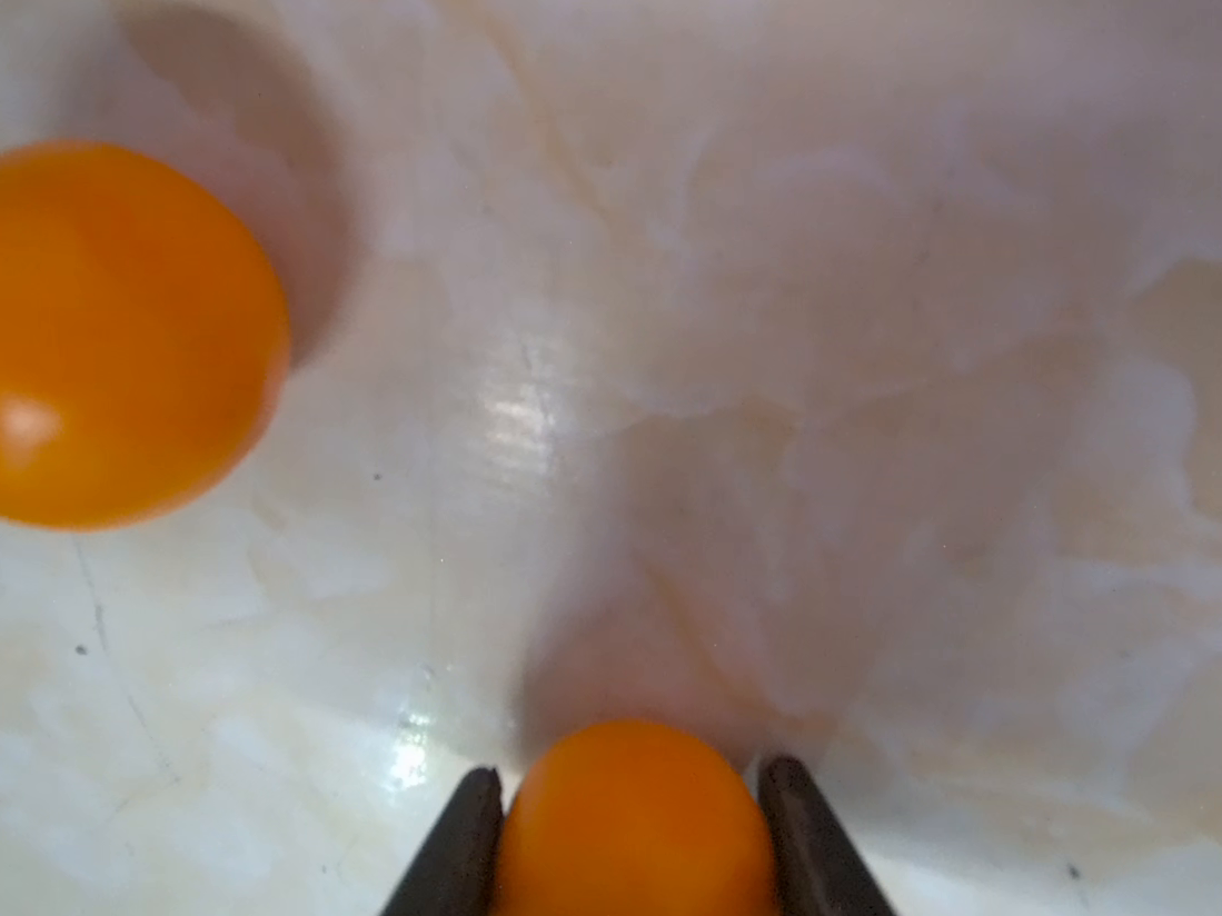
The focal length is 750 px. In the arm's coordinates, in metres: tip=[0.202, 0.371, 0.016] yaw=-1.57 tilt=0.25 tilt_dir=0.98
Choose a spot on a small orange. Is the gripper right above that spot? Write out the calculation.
Small orange: at (636, 912)
Going straight down, the gripper lands at: (630, 806)
Gap right in the picture ~ 0.005 m
Gap up in the picture ~ 0.008 m, ignoring height (the point only appears below the landing spot because of the viewpoint)
Picture right, in the arm's axes = (cos(yaw), sin(yaw)) = (cos(-1.57), sin(-1.57)) = (0.001, -1.000)
Picture up, in the arm's axes = (-sin(yaw), cos(yaw)) = (1.000, 0.001)
Move = gap right * picture right + gap up * picture up = 0.005 * (0.001, -1.000) + 0.008 * (1.000, 0.001) = (0.008, -0.005) m
Target = tip + move = (0.202, 0.371) + (0.008, -0.005) = (0.210, 0.366) m
Length of the move = sqrt(0.008**2 + (-0.005)**2) = 0.009 m
Lined up (within 0.02 m)? 0.009 < 0.02, so yes
